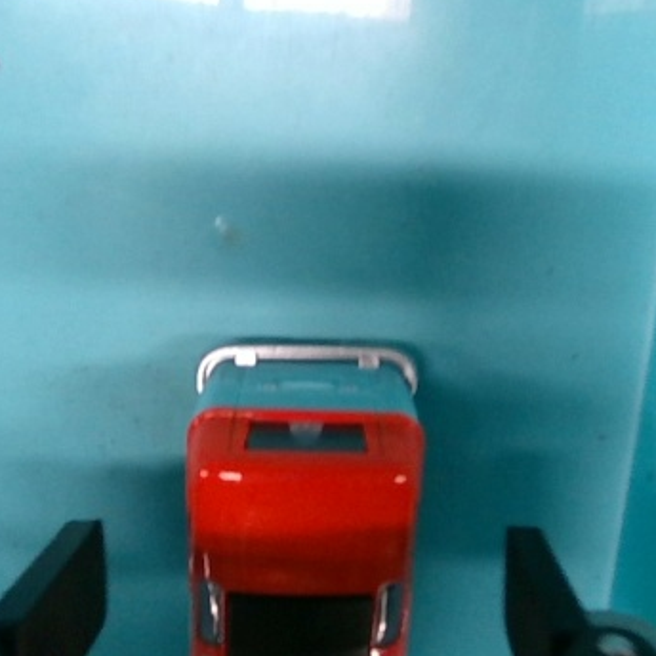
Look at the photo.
<question>How far is it from the fingertips to the bus at (304, 557)?
A. 2.1 inches
B. 1.2 inches</question>
<answer>B</answer>
